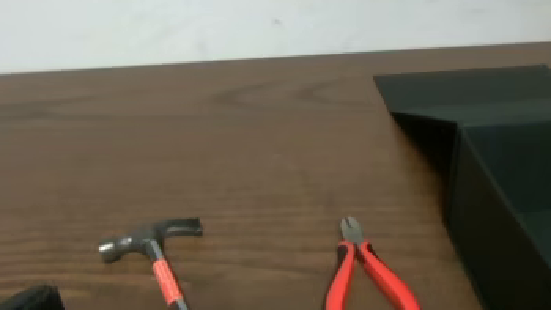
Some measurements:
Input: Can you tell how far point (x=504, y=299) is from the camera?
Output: Roughly 26.1 cm from the viewpoint.
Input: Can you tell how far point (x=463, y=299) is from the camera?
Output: Roughly 29.8 cm from the viewpoint.
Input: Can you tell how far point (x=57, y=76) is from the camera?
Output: Roughly 60.5 cm from the viewpoint.
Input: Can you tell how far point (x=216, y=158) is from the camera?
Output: Roughly 44.3 cm from the viewpoint.
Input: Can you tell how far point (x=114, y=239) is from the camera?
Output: Roughly 36.7 cm from the viewpoint.
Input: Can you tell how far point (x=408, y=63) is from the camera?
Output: Roughly 57.4 cm from the viewpoint.
